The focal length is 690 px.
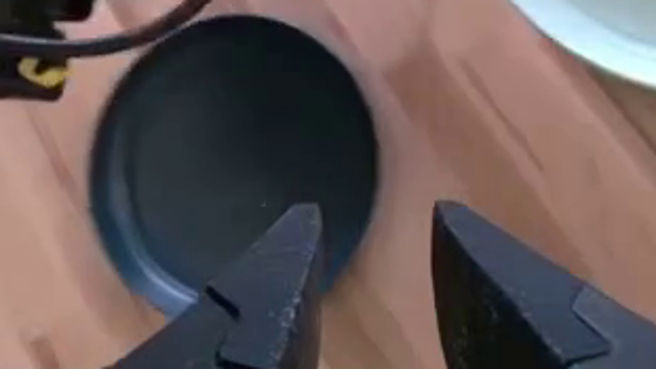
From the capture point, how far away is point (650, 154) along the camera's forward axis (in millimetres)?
403

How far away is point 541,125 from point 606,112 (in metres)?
0.038

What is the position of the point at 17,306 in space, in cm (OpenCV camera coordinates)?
(-22.3, 8.7, 49.7)

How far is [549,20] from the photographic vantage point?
24.5 centimetres

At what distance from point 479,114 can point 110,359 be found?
29.6cm

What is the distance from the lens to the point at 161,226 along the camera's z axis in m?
0.467

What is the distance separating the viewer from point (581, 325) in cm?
6.9

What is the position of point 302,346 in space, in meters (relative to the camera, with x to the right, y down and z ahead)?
(-0.003, 0.017, 0.075)

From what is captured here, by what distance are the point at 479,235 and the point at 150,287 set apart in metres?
0.386

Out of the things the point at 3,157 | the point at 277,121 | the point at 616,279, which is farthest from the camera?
the point at 3,157

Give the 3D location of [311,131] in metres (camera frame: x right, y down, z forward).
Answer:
(-0.011, -0.035, 0.447)

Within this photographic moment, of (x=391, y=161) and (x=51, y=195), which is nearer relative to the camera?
(x=391, y=161)

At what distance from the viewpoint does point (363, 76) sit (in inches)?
17.68

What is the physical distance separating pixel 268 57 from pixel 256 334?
0.397 meters

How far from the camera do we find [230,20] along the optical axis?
0.443 meters

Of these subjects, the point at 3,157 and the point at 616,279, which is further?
the point at 3,157

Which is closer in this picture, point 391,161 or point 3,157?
point 391,161

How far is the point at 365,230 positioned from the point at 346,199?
2.6 cm

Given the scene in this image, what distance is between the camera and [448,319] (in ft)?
0.316

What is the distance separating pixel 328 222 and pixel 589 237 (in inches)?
6.15

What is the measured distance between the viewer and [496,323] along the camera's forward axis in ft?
0.258

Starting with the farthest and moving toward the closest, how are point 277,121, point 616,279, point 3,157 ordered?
point 3,157 > point 277,121 > point 616,279

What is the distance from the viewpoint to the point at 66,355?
1.587 feet
